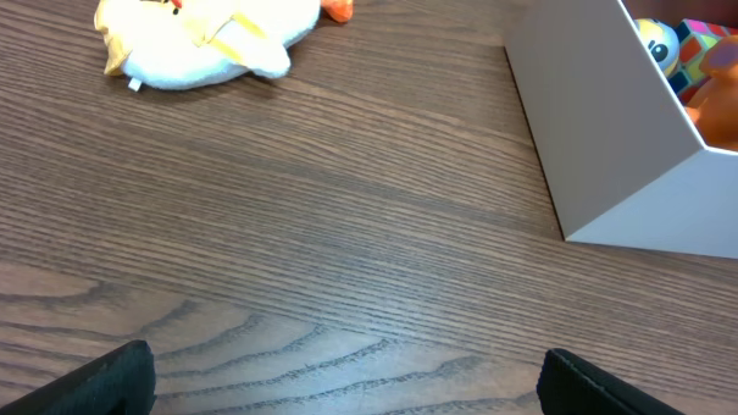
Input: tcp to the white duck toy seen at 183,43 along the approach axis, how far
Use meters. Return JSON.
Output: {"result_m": 0.163}
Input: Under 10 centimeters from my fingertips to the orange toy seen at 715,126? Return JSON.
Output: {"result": false}
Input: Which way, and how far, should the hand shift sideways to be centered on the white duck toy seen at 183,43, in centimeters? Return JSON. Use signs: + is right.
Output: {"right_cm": -9.0}
